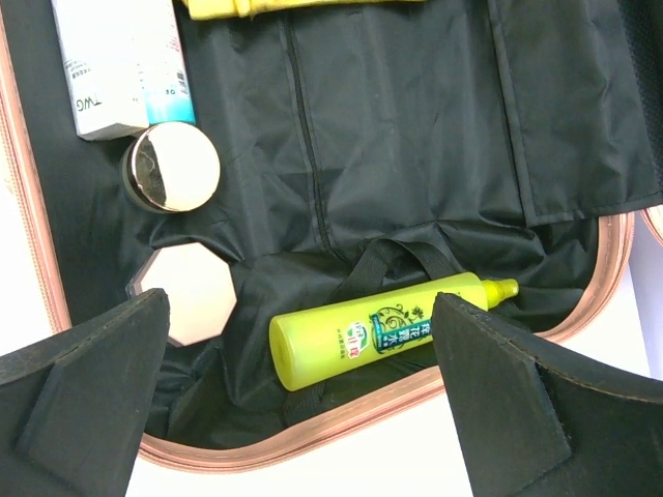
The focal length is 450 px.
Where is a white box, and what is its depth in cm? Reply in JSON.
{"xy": [121, 62], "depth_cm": 26.4}
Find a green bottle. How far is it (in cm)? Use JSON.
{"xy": [379, 337], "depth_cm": 30.1}
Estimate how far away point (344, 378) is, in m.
0.297
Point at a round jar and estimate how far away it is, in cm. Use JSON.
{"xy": [173, 169], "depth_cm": 27.6}
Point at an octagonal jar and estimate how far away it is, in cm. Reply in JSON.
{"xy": [195, 290], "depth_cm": 29.2}
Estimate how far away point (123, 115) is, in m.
0.257
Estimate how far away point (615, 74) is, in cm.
34.4
